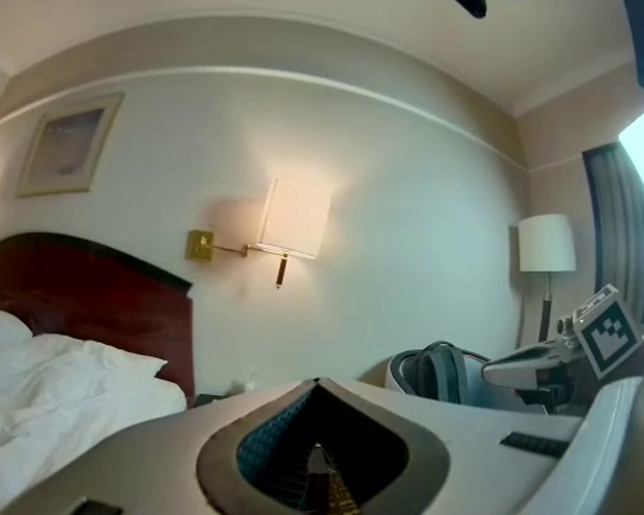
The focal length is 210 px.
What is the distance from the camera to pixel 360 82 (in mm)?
1088

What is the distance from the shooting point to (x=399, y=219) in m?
1.08

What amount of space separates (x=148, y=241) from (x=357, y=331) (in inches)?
41.97

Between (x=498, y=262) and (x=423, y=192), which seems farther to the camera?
(x=498, y=262)

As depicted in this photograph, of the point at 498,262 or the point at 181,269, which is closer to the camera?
the point at 181,269

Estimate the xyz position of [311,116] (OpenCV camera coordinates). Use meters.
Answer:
(-0.049, -0.743, 0.995)

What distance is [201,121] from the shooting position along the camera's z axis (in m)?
0.86

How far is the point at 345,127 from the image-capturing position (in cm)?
103.7

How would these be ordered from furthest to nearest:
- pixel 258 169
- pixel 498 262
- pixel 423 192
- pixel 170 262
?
1. pixel 498 262
2. pixel 423 192
3. pixel 258 169
4. pixel 170 262

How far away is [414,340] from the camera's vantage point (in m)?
1.06

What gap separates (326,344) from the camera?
945mm

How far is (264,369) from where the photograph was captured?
0.86m

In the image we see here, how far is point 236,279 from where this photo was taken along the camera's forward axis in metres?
0.86

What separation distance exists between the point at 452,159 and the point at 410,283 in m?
0.90

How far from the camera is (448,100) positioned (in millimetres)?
1273

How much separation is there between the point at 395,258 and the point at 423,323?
1.351 ft

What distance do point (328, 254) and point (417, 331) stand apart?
667 millimetres

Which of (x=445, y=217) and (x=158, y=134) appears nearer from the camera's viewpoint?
(x=158, y=134)

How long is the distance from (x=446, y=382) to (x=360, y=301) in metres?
0.55

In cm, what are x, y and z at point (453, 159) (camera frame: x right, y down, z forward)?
(87.8, -66.4, 122.3)

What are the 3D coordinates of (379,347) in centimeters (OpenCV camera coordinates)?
(30.1, 46.2, 101.1)

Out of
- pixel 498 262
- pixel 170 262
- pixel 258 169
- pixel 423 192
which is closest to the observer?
pixel 170 262

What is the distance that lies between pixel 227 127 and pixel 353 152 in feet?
2.10
